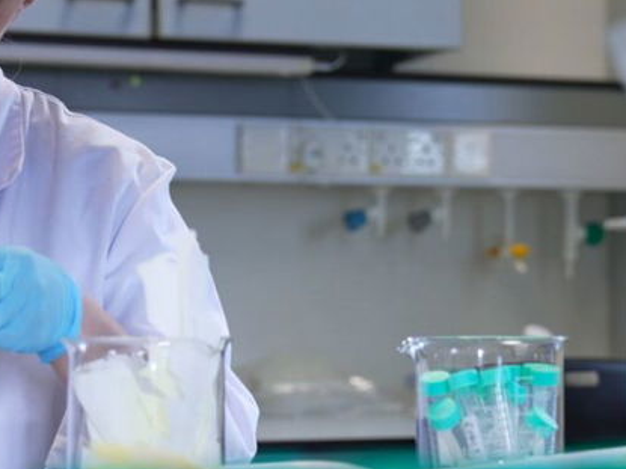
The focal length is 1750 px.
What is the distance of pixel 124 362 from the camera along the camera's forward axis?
1.23m

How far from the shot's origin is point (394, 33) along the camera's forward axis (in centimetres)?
332

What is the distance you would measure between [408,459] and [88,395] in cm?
159

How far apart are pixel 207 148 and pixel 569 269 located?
0.89 meters

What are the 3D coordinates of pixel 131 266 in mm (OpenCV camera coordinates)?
(-203, 35, 1980)

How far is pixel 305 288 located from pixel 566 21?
78 centimetres

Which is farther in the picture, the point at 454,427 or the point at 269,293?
the point at 269,293

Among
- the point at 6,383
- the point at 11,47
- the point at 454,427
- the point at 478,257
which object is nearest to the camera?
the point at 454,427

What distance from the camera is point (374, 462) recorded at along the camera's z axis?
9.18 feet

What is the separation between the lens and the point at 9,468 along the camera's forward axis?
1.81 m

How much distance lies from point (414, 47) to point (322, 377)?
665 millimetres

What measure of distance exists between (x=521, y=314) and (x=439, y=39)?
714mm

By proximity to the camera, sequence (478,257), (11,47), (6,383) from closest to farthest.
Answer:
(6,383)
(11,47)
(478,257)

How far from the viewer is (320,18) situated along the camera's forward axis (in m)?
3.27

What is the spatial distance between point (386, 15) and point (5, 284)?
177 cm

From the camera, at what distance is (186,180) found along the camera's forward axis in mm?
3376

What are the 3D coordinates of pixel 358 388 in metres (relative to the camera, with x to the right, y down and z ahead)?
(0.09, 0.30, 3.40)

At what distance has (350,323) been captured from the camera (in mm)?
3639

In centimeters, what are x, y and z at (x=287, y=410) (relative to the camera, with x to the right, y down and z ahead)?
(-5, 33, 328)

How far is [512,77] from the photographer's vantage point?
3.61 m

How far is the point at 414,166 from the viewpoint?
3.47m

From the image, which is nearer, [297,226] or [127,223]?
[127,223]

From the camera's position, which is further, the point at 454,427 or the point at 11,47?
the point at 11,47
